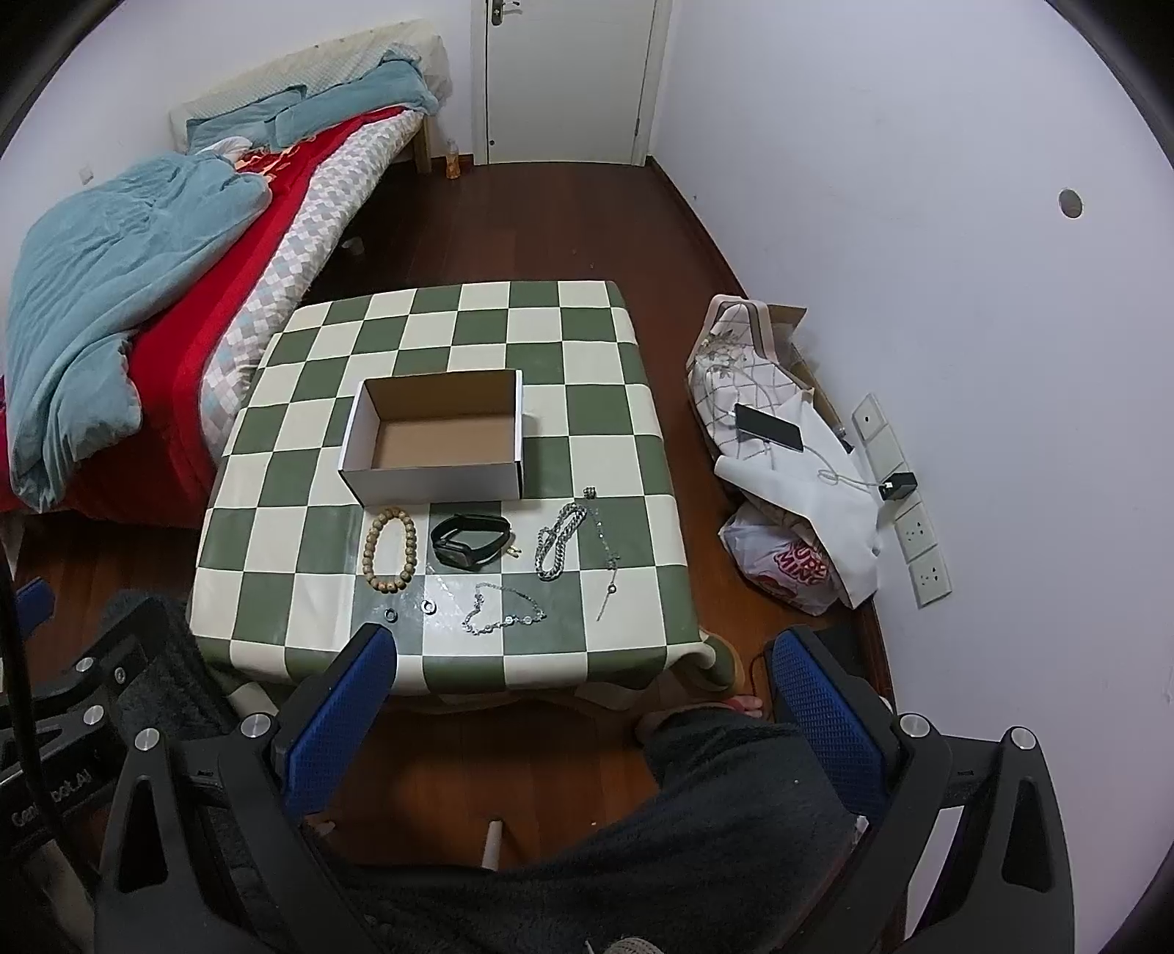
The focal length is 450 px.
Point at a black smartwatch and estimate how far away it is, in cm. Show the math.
Pixel: (450, 551)
Endpoints: (431, 542), (509, 542)
Size in the image = 509 − 431 = 78 px
Actual size ≈ 7.6 cm
Distance from the camera = focal length × actual size / size in the image = 450 × 7.6 / 78 = 43.8 cm
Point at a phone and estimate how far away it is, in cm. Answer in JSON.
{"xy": [752, 422], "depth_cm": 86.6}
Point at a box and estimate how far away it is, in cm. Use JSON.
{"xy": [425, 439], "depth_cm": 50.0}
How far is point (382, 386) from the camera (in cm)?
46.0
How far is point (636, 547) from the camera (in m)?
0.46
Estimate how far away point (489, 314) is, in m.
0.62
